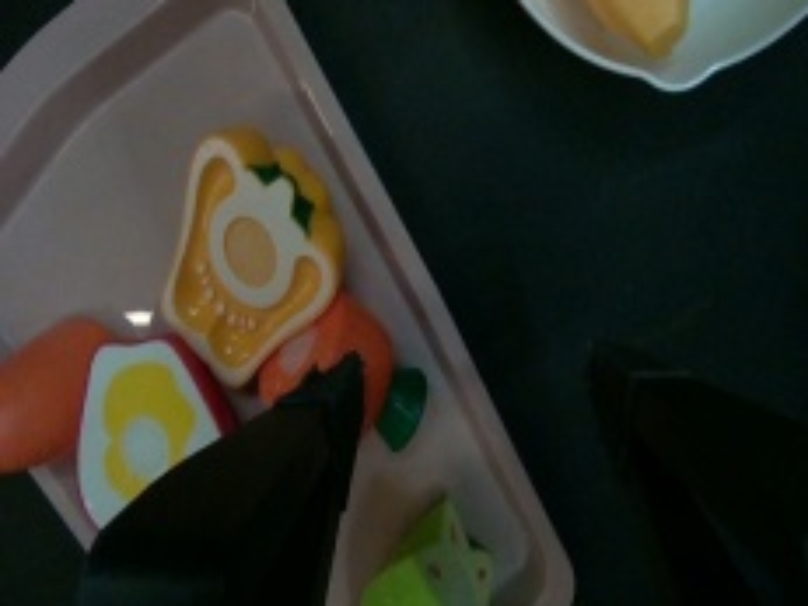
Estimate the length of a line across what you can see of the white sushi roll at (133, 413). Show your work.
Physical size: about 4.5 cm
Opposite edges: (78, 456), (194, 366)
Size in the image = sqrt((194 - 78)^2 + (456 - 366)^2) = 147 px
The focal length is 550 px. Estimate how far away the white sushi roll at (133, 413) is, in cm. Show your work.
Distance from the camera = focal length * physical size / size in the image = 550 * 4.5 / 147 = 16.8 cm
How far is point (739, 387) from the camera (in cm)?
19.1
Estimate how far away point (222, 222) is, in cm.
15.4
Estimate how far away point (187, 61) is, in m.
0.168
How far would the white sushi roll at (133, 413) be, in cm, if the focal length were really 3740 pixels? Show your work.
Distance from the camera = focal length * physical size / size in the image = 3740 * 4.5 / 147 = 114.5 cm
